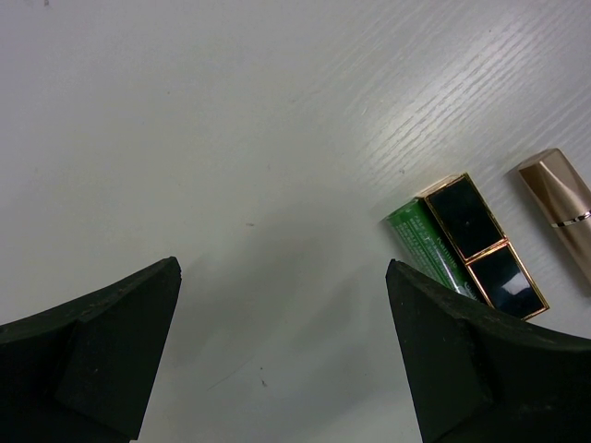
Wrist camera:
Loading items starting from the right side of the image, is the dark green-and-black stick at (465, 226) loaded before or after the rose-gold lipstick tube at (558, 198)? after
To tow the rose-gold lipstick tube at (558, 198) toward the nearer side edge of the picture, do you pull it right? yes
